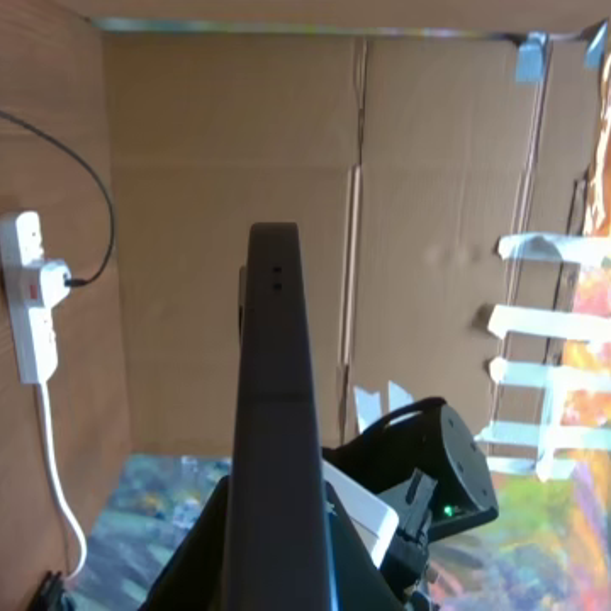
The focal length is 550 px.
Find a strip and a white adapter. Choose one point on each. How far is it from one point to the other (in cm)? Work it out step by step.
Strip: pixel (528, 321), depth ≈ 105.9 cm
White adapter: pixel (34, 277), depth ≈ 62.2 cm
Gap in the image plane ≈ 75.5 cm
Depth gap = 105.9 - 62.2 = 43.7 cm
Straight-line distance = √(gap in the image plane² + depth gap²) = √(75.5² + 43.7²) = 87.2 cm
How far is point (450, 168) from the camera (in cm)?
97.2
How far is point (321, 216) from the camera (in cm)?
100.8
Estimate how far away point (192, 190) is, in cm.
100.7
